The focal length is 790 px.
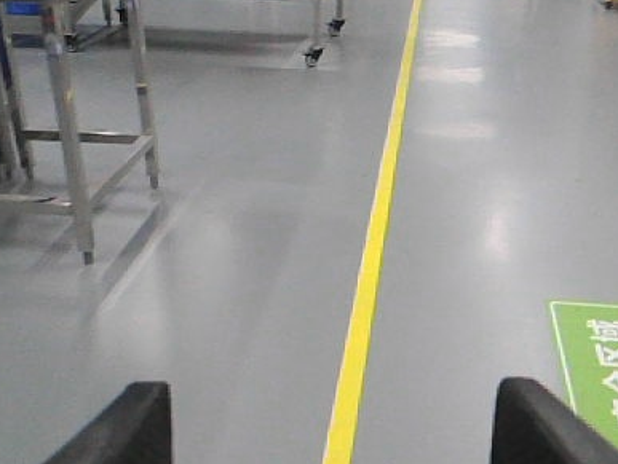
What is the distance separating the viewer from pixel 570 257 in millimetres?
2352

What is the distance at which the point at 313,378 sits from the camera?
5.999 ft

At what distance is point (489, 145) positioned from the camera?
3.204 m

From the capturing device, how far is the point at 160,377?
1.842 metres

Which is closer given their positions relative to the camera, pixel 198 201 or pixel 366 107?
pixel 198 201

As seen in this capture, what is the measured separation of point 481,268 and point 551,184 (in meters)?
0.734

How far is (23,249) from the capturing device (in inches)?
95.66

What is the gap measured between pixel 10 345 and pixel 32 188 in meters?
0.977

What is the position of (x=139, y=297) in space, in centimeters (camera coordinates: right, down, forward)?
(-46.0, 17.9, 216.3)

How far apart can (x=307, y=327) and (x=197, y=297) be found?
339mm

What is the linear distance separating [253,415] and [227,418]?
0.055 m

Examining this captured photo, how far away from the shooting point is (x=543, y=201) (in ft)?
8.904

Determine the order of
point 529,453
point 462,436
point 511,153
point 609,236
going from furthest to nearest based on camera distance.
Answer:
point 511,153 → point 609,236 → point 462,436 → point 529,453

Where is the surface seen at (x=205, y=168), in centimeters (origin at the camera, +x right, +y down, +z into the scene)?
(-39.3, -24.2, 300.7)

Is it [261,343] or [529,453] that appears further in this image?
[261,343]

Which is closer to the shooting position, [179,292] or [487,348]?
[487,348]

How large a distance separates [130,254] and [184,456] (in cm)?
92.3

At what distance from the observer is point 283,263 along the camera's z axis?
2.329 m

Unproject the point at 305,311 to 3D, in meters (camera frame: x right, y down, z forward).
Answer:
(-0.008, 0.213, 2.088)

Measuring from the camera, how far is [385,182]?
287.3 centimetres

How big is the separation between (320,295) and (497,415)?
6.735 feet

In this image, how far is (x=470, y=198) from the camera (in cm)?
274.2

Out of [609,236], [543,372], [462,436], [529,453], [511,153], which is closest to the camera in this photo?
[529,453]
